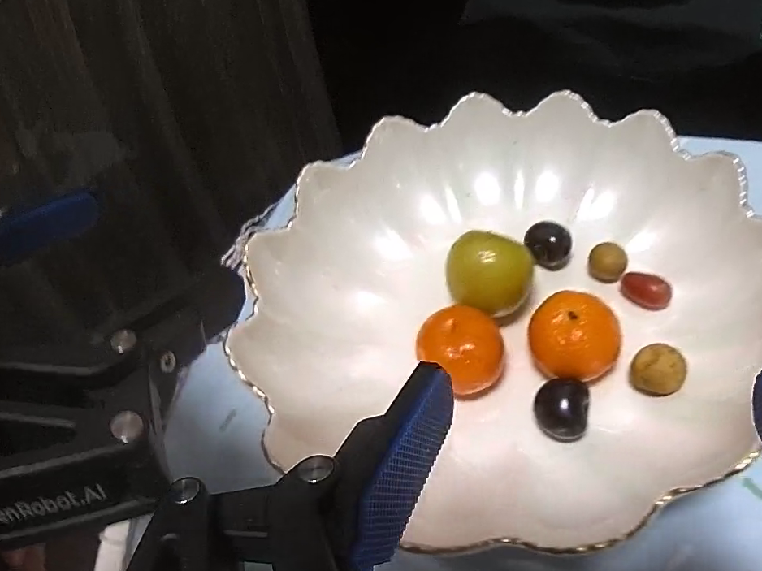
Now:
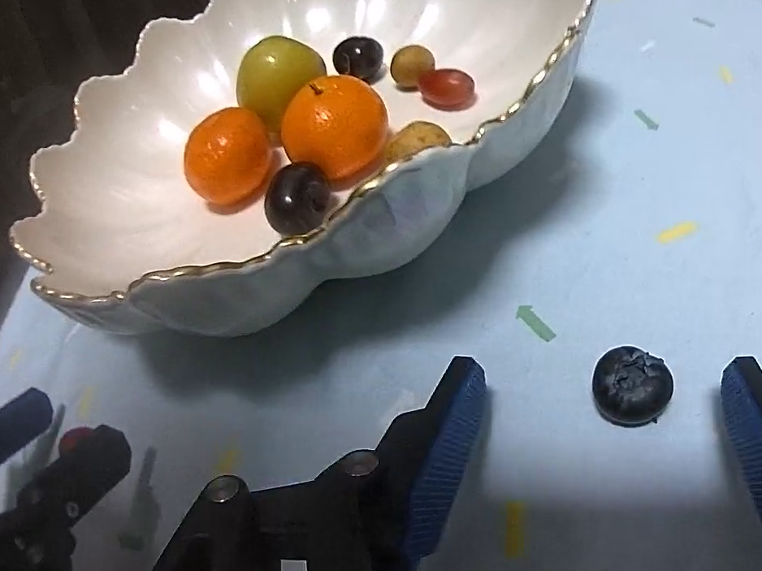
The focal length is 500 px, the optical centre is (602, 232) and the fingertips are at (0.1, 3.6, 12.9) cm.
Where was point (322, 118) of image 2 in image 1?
[577, 340]
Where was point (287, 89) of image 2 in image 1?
[505, 288]
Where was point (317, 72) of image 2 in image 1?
[528, 270]
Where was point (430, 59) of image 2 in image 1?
[625, 258]
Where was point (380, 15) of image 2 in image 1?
[553, 192]
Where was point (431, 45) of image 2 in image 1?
[617, 238]
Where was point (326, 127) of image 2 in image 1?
[581, 347]
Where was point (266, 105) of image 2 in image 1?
[487, 301]
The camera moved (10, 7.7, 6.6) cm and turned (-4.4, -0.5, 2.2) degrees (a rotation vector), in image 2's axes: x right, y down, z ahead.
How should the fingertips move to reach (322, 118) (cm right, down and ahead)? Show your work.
Match in image 1: (577, 340)
Lens distortion: too large to triangulate
Depth ≈ 16.5 cm
Right of the camera ≈ -10.6 cm
Down from the camera ≈ -4.3 cm
Offset = (right, down, depth) - fingertips = (-10.6, -4.3, 16.5) - (0.1, 3.6, 12.9) = (-10.7, -7.9, 3.6) cm
Between the fingers? no
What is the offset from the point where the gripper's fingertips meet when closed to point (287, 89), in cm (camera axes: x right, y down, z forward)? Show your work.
Match in image 1: (505, 288)
Lens distortion: too large to triangulate
Depth ≈ 18.5 cm
Right of the camera ≈ -14.1 cm
Down from the camera ≈ -6.4 cm
Offset = (right, down, depth) - fingertips = (-14.1, -6.4, 18.5) - (0.1, 3.6, 12.9) = (-14.2, -10.0, 5.6) cm
Between the fingers? no
